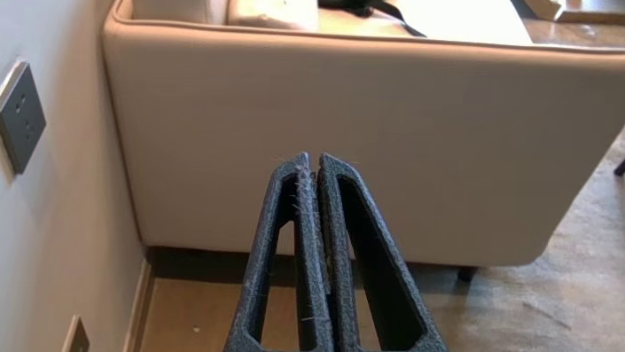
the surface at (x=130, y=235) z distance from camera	112.9 cm
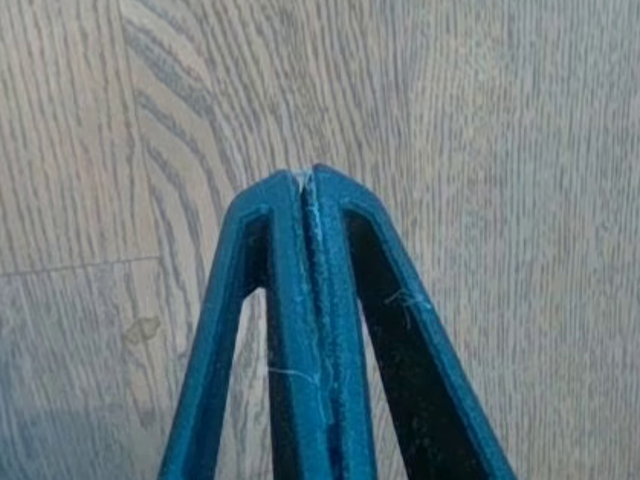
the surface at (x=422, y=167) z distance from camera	47.7 cm
